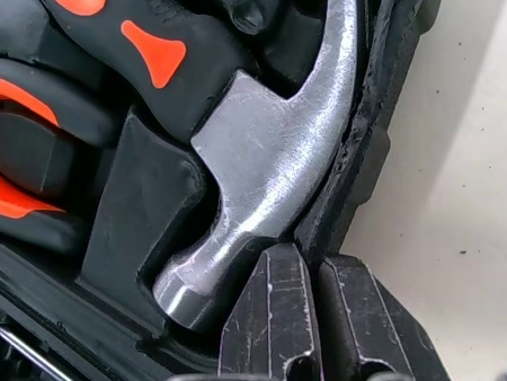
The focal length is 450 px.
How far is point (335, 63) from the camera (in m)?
0.092
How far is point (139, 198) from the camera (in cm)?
11.7
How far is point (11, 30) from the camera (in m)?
0.127
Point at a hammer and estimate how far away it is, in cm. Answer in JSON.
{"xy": [260, 171], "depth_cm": 10.3}
